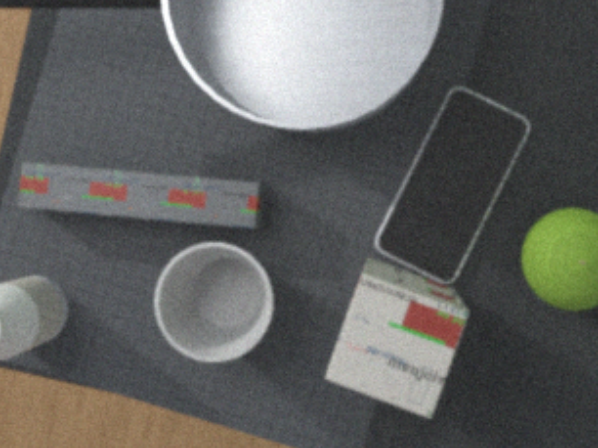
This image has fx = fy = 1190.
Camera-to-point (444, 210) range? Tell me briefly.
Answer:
93.2 centimetres or so.
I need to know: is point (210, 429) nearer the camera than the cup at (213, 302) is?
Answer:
No.
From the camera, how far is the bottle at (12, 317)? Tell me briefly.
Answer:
85.8 centimetres from the camera.
